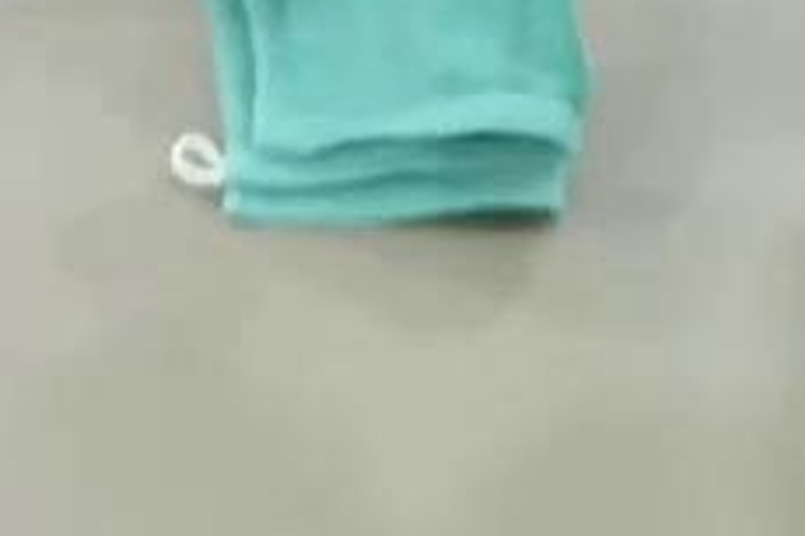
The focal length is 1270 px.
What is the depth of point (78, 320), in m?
0.558
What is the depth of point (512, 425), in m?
0.503
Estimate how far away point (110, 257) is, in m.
0.582
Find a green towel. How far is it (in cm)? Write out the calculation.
Position in the image: (390, 12)
Edge pixels: (215, 40), (575, 9)
Size in pixels = sqrt((575 - 215)^2 + (40 - 9)^2) = 361 px
Physical size ≈ 16.3 cm
Depth = focal length * physical size / size in pixels = 1270 * 16.3 / 361 = 57.3 cm
